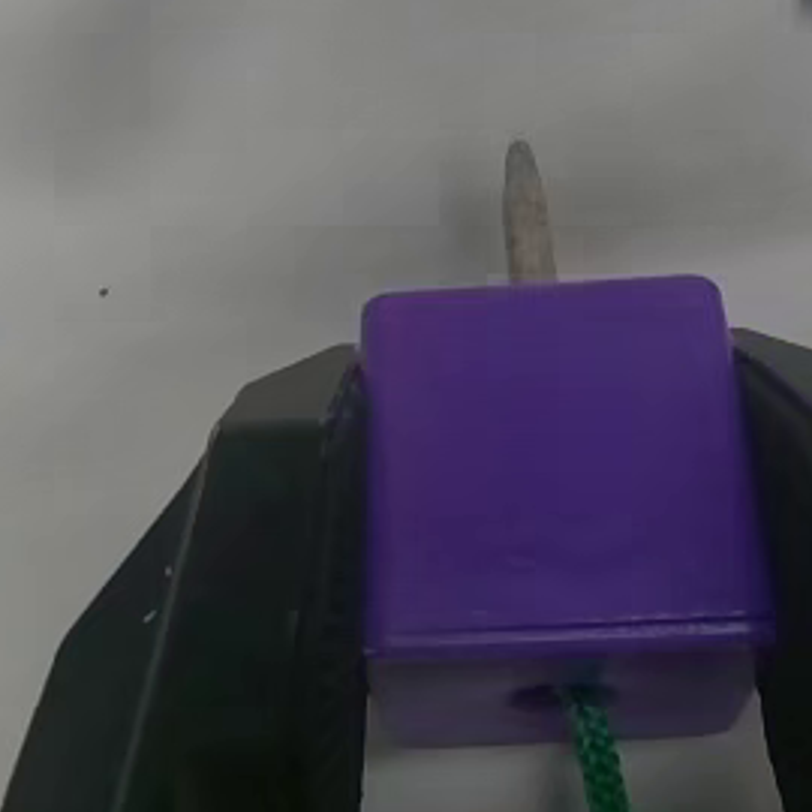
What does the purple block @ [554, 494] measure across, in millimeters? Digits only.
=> 27
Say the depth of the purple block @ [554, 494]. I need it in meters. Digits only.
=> 0.082
